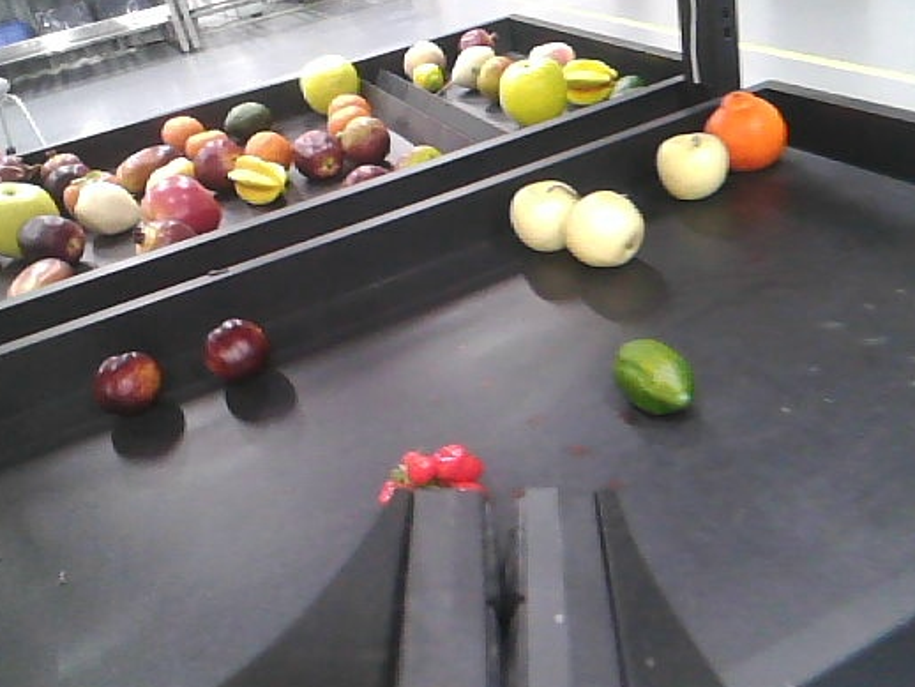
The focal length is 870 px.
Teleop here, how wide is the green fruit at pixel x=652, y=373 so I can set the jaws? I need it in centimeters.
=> 7.4 cm
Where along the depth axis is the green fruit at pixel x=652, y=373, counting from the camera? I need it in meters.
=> 0.696 m
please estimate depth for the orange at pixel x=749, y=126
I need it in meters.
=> 1.062 m
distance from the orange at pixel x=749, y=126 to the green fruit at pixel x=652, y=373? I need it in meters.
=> 0.494 m
